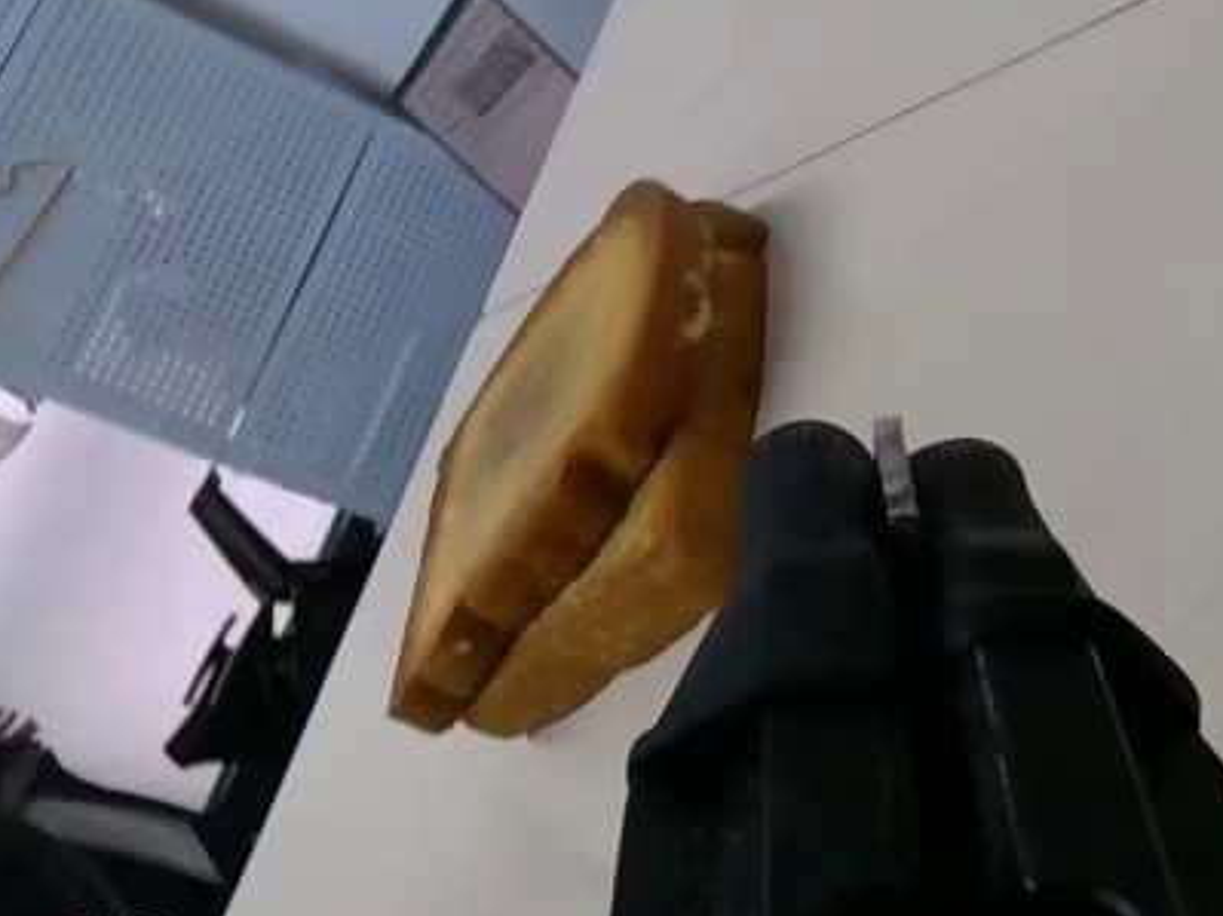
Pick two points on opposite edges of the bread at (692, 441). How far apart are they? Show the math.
Real span ~ 12.1 cm
Edges: (565, 716), (765, 285)
Apparent span = sqrt((765 - 565)**2 + (716 - 285)**2) = 475 px
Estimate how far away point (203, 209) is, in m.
1.397
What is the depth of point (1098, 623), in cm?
7.0
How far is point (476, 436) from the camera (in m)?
0.358
